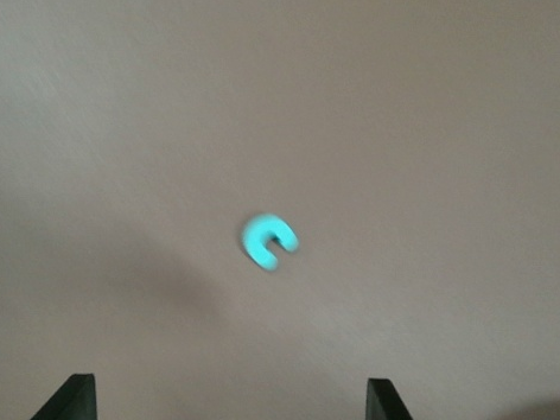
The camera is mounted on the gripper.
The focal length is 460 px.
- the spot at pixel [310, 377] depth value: 240 millimetres
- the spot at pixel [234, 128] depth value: 239 millimetres
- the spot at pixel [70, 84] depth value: 221 millimetres
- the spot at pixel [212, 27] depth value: 239 millimetres
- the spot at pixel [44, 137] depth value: 217 millimetres
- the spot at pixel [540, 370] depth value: 274 millimetres
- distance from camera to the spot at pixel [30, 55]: 218 millimetres
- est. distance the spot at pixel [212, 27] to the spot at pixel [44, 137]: 101 millimetres
